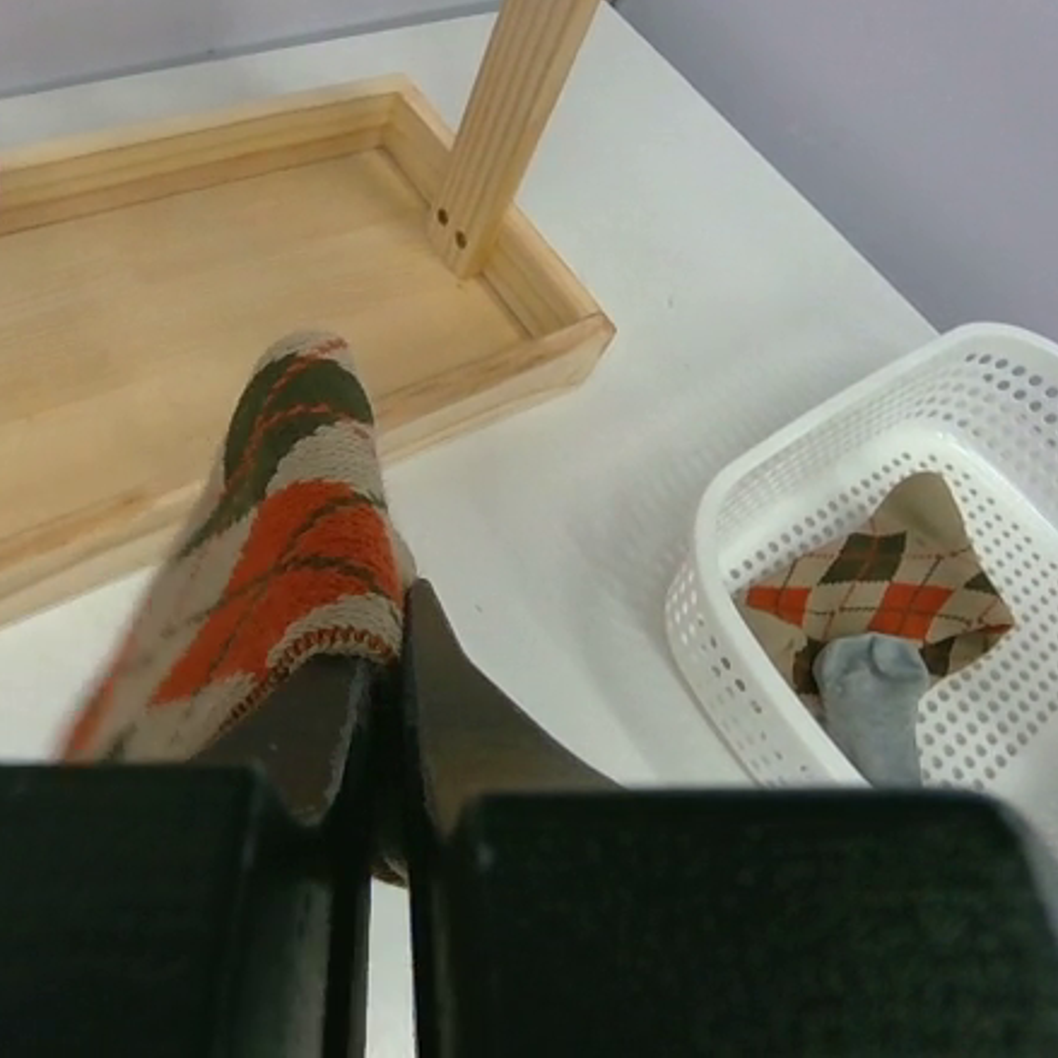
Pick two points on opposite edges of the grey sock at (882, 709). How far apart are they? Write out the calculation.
Real size ≈ 4.3 cm
Endpoints: (825, 709), (917, 709)
Size in the image = 917 − 825 = 92 px
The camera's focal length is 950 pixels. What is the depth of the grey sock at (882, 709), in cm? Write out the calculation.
Distance from the camera = focal length × real size ÷ size in the image = 950 × 4.3 ÷ 92 = 44.4 cm
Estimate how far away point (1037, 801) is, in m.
0.486
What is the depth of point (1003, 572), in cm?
57.8
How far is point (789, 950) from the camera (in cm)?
3.0
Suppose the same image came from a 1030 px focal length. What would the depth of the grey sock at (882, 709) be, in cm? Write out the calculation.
Distance from the camera = focal length × real size ÷ size in the image = 1030 × 4.3 ÷ 92 = 48.1 cm
